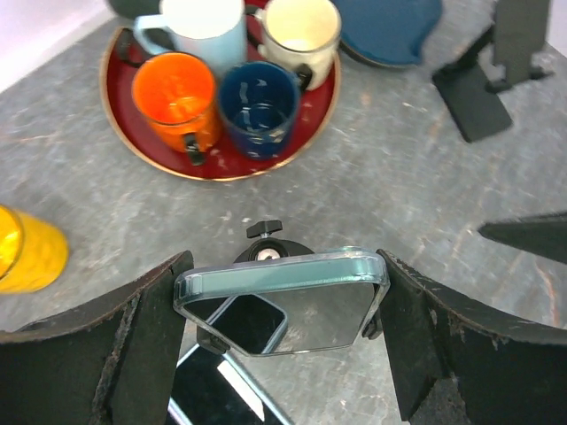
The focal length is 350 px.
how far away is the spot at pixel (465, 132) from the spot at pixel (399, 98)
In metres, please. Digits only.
0.10
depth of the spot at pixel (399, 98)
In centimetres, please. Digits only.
47
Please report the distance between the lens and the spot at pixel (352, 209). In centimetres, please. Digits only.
43
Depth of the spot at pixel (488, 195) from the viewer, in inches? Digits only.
17
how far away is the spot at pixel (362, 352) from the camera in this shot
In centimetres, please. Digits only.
39
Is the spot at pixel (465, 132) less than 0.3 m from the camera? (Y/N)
N
